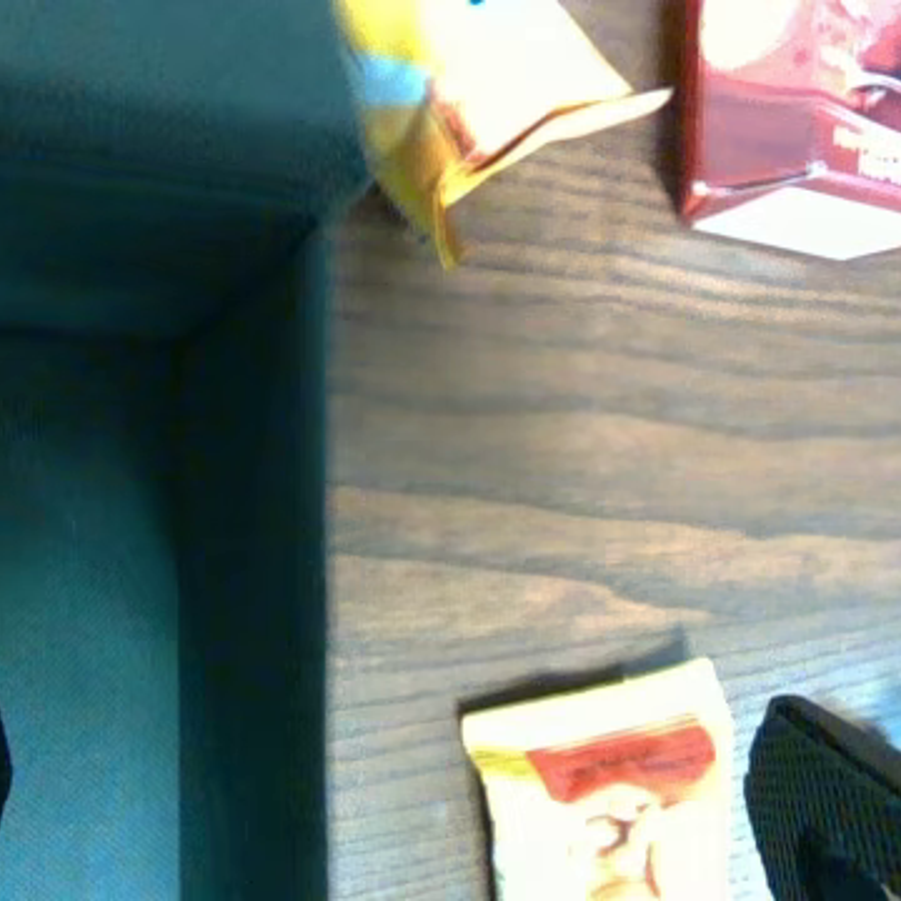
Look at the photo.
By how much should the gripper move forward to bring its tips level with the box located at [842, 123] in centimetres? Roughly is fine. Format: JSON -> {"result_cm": 12}
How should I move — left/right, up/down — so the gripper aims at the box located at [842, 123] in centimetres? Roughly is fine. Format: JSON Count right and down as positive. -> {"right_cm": 10, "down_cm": -6}
